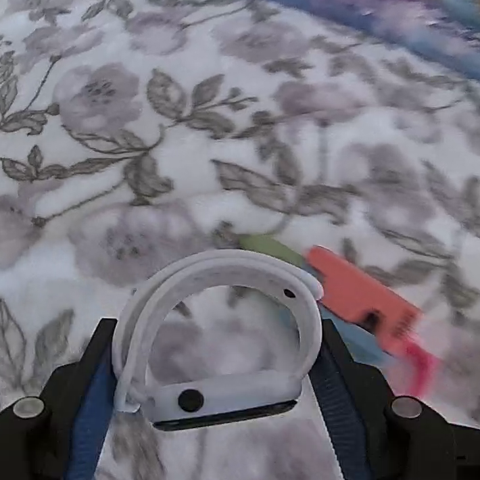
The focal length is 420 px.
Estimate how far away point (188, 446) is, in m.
0.189
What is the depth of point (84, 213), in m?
0.240
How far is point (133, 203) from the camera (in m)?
0.244
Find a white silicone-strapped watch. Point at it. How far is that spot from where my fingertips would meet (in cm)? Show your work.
Where the fingertips would meet: pixel (211, 330), depth ≈ 13.1 cm
White silicone-strapped watch: pixel (223, 397), depth ≈ 9.1 cm
Ahead = object depth - fingertip depth = 9.1 - 13.1 = -4.0 cm
Right of the fingertips ≈ 0.3 cm
Down from the fingertips ≈ 0.6 cm
Straight-line distance = √(ahead² + right² + down²) = √((-4.0)² + 0.3² + 0.6²) = 4.1 cm
